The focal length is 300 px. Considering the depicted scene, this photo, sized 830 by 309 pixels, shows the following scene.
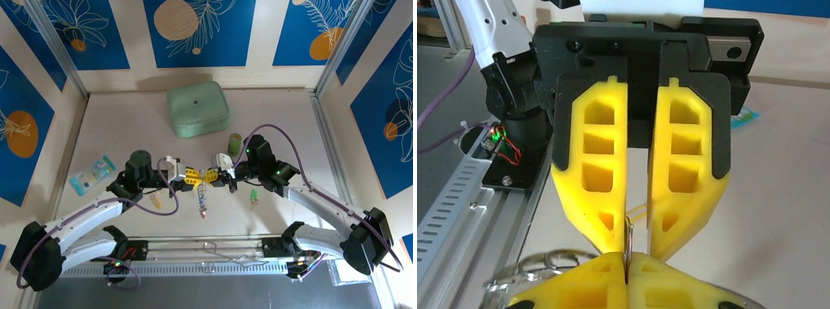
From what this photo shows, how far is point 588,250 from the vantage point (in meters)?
0.344

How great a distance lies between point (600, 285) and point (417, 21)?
2.795 feet

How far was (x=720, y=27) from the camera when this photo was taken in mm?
132

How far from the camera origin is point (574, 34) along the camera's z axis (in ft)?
0.397

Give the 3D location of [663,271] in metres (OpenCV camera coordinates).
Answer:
(0.010, 0.031, 0.077)

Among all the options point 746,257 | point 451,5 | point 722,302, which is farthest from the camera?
point 451,5

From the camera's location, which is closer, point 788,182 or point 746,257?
point 746,257

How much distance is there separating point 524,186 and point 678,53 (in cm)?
32.7

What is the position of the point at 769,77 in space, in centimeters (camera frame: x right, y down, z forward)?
(34.0, -17.8, 69.7)

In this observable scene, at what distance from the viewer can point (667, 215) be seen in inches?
3.83

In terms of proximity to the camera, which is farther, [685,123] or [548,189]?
[548,189]

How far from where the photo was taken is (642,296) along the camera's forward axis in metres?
0.066

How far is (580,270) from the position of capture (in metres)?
0.077

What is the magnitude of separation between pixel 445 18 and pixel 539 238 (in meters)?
0.547

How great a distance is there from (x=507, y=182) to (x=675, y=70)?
0.336 m

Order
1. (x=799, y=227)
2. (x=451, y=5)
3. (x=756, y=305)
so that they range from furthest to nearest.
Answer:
(x=451, y=5), (x=799, y=227), (x=756, y=305)

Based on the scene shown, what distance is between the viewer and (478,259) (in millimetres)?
328

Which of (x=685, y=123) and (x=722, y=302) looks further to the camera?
(x=685, y=123)

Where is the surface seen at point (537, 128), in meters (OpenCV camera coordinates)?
(-0.120, -0.036, 0.418)

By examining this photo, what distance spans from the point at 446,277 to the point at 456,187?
0.127m

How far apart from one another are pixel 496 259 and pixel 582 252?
9.5cm

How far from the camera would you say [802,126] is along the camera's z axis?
0.546 m

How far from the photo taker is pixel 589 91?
11.1 centimetres
